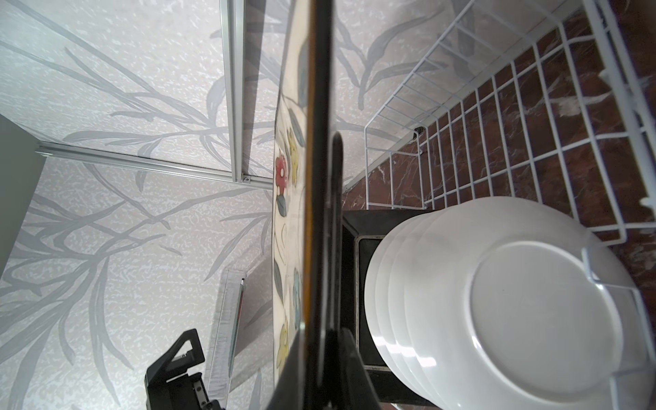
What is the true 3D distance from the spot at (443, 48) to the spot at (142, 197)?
88.5 cm.
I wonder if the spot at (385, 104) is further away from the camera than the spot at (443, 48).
Yep.
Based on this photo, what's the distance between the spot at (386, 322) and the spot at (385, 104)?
36.8 cm.
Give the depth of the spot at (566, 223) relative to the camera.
20.2 cm.
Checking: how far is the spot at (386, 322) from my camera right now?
24.2 cm.
